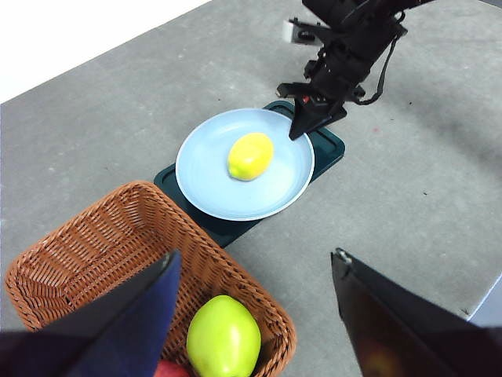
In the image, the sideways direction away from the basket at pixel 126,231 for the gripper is right.
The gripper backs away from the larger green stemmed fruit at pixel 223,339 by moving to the right.
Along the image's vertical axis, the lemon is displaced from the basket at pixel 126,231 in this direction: up.
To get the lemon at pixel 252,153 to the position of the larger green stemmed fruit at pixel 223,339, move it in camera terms 2.3 centimetres left, 18.6 centimetres down and 16.6 centimetres back.
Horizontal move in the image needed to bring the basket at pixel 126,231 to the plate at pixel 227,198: right.
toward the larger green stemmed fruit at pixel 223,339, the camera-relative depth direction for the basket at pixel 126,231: closer
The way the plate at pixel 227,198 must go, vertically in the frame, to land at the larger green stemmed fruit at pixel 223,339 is down.
